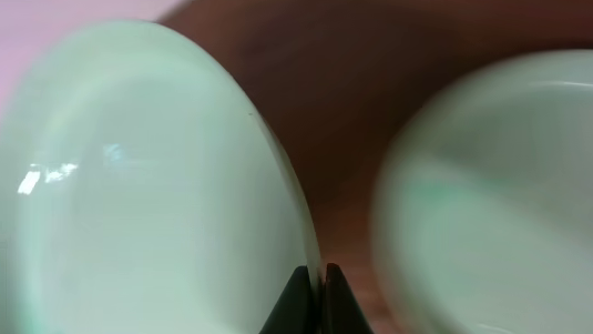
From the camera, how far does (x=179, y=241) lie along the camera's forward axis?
12.6 centimetres

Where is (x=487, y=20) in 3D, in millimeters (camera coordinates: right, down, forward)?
(128, -98, 232)

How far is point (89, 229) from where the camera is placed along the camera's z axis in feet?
0.466

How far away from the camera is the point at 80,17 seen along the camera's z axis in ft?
1.121

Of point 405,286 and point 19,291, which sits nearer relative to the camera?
point 19,291

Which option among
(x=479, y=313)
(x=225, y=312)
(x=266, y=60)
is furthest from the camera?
(x=266, y=60)

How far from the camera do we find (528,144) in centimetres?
19.6

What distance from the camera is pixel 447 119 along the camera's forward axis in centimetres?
23.0

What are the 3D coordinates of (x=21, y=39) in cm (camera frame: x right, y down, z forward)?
(-26.0, -12.1, 34.9)

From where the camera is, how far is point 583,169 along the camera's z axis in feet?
0.602

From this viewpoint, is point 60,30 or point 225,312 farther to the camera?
point 60,30

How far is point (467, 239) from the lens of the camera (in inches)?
8.05

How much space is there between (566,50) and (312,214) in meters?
0.190

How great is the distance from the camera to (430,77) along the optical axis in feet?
0.794

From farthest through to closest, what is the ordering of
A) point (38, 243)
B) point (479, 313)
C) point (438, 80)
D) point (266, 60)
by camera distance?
point (266, 60) > point (438, 80) > point (479, 313) > point (38, 243)

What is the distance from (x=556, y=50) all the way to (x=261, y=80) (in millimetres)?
213

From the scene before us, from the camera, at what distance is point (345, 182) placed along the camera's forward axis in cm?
25.4

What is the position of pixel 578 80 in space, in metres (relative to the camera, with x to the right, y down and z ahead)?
(0.154, -0.047, 0.187)

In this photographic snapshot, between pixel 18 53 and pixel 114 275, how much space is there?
1.118 ft

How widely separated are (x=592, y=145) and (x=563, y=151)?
13 mm

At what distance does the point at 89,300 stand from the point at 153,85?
0.086m

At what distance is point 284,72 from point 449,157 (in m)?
0.150
